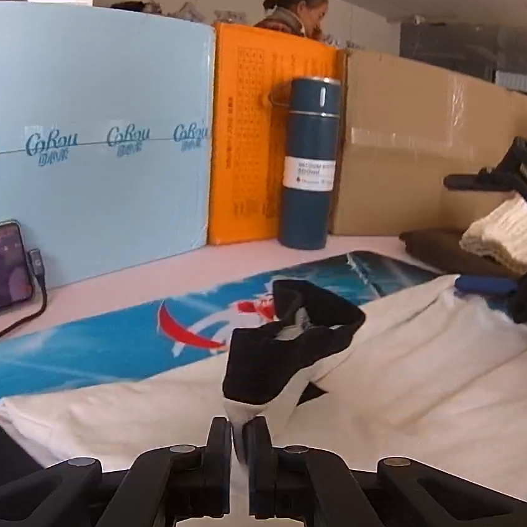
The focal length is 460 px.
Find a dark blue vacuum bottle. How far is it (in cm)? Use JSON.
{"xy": [305, 161], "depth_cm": 54.0}
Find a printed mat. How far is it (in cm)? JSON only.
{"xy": [91, 347], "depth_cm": 31.9}
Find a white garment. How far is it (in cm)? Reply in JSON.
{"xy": [414, 378], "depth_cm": 28.6}
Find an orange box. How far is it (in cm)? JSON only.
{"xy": [259, 136], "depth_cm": 55.9}
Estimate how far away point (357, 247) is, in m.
0.614
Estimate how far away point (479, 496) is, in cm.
7.5
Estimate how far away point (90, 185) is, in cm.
41.5
